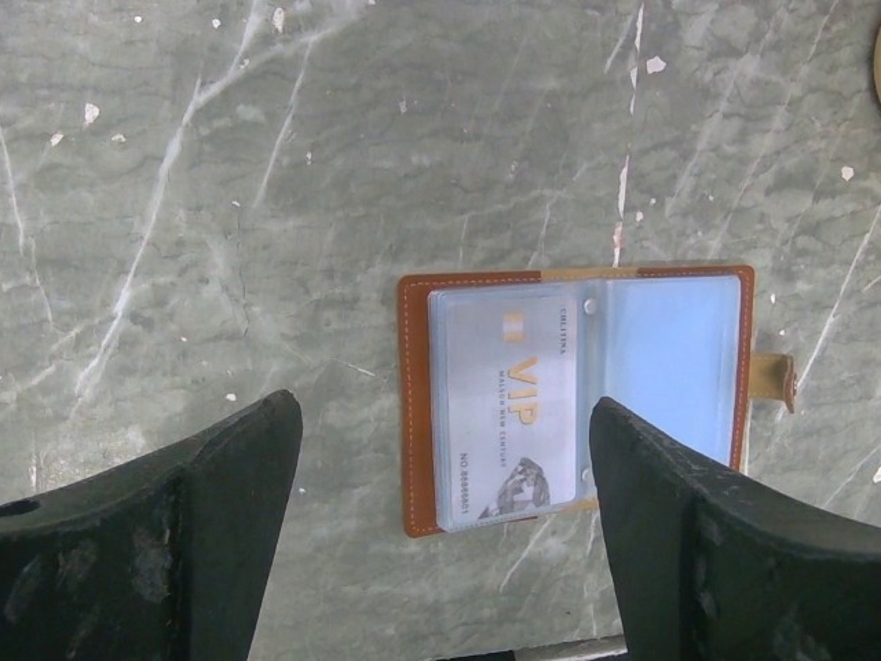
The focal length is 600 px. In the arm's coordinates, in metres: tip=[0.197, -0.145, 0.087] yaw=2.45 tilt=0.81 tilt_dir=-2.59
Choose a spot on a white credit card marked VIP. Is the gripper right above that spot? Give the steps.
White credit card marked VIP: at (511, 343)
Going straight down, the gripper lands at: (383, 352)
Offset right in the picture ≈ 0.046 m
Offset up in the picture ≈ 0.003 m
Picture right, in the arm's axes = (cos(yaw), sin(yaw)) = (cos(2.45), sin(2.45)) = (-0.770, 0.638)
Picture up, in the arm's axes = (-sin(yaw), cos(yaw)) = (-0.638, -0.770)
Move = offset right × picture right + offset up × picture up = 0.046 × (-0.770, 0.638) + 0.003 × (-0.638, -0.770) = (-0.037, 0.027) m
New position = tip + move = (0.197, -0.145) + (-0.037, 0.027) = (0.160, -0.118) m
Distance to move = √((-0.037)² + 0.027²) = 0.046 m
Lined up (within 0.02 m)? 0.046 ≥ 0.02, so no
